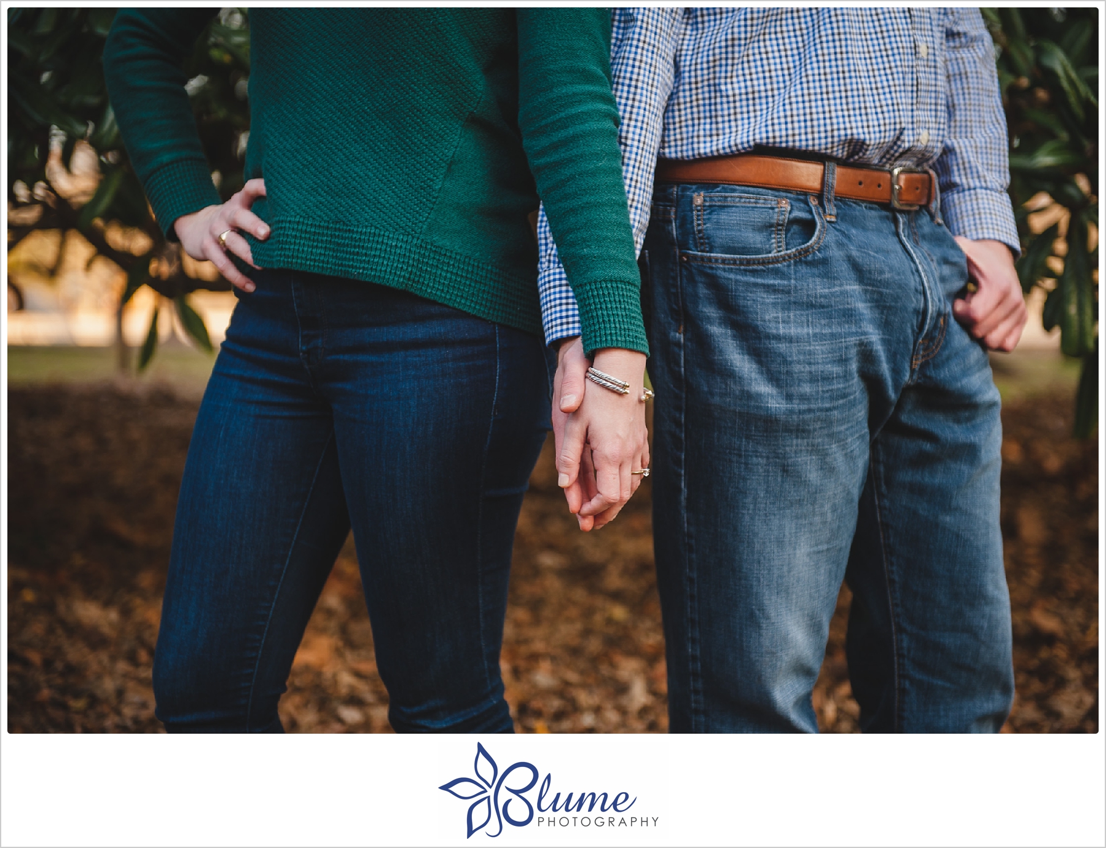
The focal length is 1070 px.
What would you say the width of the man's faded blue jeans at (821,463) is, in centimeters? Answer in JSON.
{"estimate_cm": 40.5}
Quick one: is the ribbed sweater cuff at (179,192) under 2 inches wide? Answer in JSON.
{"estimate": false}
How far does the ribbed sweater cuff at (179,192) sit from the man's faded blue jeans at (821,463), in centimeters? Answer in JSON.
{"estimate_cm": 84.7}
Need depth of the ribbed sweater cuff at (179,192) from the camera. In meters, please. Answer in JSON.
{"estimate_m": 1.325}
